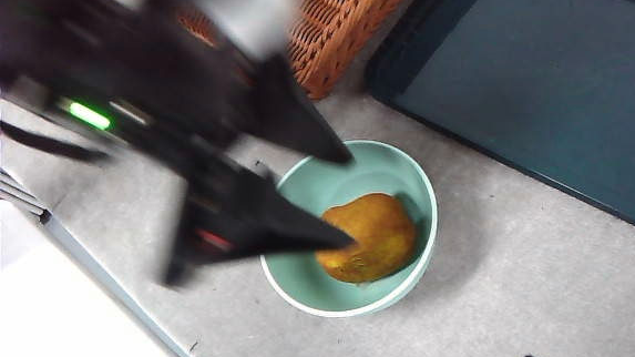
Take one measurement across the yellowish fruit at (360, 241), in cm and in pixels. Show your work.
True size ≈ 6.9 cm
Edges: (316, 259), (412, 221)
Apparent size = √((412 - 316)² + (259 - 221)²) = 103 px
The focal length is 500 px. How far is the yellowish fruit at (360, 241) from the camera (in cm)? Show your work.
Depth = focal length × true size / apparent size = 500 × 6.9 / 103 = 33.5 cm
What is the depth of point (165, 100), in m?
0.20
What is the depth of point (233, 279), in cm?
39.3
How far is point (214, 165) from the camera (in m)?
0.22
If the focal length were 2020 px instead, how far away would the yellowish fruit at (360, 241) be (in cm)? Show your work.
Depth = focal length × true size / apparent size = 2020 × 6.9 / 103 = 135.3 cm
